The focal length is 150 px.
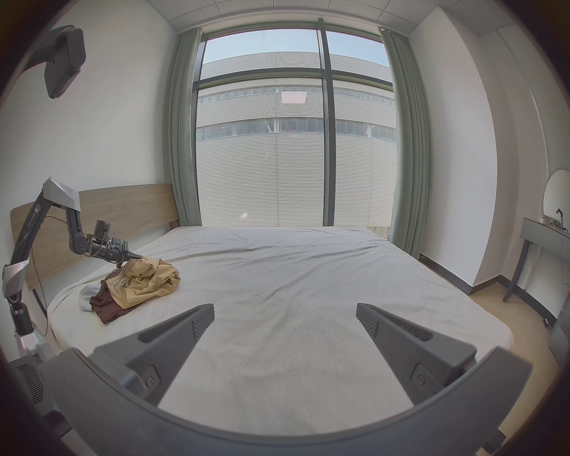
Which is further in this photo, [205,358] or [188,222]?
[188,222]

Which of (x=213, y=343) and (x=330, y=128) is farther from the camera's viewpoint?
(x=330, y=128)

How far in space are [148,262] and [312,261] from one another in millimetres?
758

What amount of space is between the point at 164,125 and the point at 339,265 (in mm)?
2067

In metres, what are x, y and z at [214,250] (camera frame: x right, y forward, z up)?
(-0.444, 0.918, -0.139)

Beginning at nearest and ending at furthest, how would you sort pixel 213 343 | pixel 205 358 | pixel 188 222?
pixel 205 358 → pixel 213 343 → pixel 188 222

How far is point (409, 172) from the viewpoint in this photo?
1.213m

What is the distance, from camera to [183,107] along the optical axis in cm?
111.6

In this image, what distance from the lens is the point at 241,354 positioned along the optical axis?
12.21 inches

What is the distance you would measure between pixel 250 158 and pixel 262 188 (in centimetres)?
32.8

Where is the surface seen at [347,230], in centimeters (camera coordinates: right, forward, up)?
(55.7, 131.0, -1.9)

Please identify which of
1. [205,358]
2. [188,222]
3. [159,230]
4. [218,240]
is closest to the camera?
[205,358]

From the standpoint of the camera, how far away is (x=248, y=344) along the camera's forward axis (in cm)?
34.0

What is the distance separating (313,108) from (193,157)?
1.349 meters

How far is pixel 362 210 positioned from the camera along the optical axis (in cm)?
148.7

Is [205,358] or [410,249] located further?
[410,249]

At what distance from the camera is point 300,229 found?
1370mm

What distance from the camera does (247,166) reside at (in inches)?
58.53

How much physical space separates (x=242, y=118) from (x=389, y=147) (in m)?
1.566

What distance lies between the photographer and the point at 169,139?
121.8 cm

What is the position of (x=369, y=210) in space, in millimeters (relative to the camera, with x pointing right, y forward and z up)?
(884, 1484, 186)

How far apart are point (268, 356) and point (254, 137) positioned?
5.513ft

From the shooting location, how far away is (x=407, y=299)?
0.438 m
